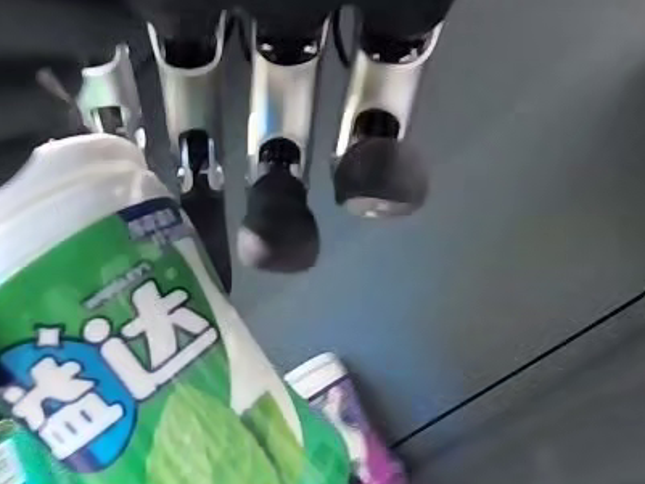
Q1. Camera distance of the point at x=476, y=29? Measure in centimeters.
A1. 36.9 cm

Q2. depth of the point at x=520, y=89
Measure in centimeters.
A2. 36.4 cm

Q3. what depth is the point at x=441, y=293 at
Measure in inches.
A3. 14.7 in

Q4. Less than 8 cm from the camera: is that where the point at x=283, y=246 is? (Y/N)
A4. N

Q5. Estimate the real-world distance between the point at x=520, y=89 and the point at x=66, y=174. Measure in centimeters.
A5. 33.4 cm

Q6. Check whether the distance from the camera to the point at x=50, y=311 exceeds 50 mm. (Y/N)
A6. Y

